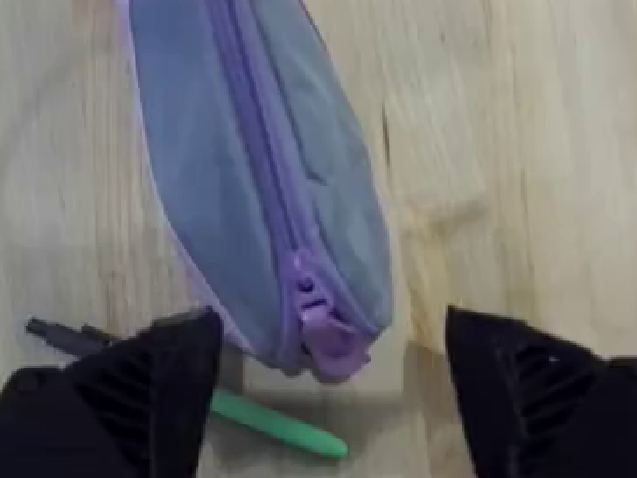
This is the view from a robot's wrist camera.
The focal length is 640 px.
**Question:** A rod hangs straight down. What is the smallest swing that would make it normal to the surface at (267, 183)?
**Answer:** around 11°

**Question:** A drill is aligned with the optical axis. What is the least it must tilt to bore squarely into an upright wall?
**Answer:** around 79°

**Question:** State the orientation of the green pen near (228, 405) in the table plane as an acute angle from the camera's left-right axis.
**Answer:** around 22°

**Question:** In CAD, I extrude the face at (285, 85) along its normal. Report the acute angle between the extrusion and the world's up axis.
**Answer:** around 43°

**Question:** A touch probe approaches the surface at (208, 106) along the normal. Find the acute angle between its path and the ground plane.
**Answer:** around 32°

